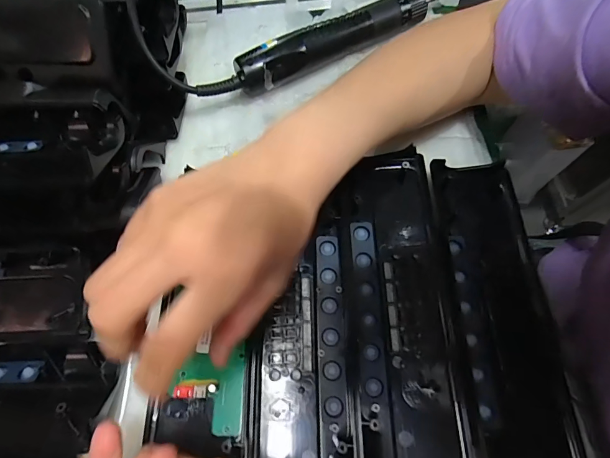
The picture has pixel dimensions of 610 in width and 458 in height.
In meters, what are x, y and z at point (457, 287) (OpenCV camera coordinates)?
(0.109, 0.041, 0.274)

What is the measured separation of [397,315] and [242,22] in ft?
1.087

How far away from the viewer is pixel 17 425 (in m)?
0.230

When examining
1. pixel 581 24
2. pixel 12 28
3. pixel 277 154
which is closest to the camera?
pixel 277 154

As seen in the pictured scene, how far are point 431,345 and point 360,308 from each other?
0.174 ft

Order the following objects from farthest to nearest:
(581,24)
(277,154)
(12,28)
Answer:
(12,28)
(581,24)
(277,154)

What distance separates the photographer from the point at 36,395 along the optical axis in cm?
24.4

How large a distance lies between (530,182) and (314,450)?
1047mm

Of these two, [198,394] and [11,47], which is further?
[11,47]

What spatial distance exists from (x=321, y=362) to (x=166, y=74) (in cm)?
26.1

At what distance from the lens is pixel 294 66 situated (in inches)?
13.30

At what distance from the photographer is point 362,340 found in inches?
10.40

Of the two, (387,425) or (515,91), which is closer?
(387,425)

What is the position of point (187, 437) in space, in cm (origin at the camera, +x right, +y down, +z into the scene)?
(-7.7, 13.6, 24.3)

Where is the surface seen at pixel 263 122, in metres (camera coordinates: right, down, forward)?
(-0.039, -0.099, 0.343)

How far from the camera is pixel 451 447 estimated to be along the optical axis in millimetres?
239

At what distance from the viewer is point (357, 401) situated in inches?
9.83

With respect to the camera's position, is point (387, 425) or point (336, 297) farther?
point (336, 297)

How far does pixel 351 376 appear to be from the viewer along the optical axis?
256 millimetres

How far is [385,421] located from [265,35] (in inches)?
14.22

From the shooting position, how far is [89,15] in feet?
0.858

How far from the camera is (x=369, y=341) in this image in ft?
0.867

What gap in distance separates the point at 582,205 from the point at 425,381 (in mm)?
928
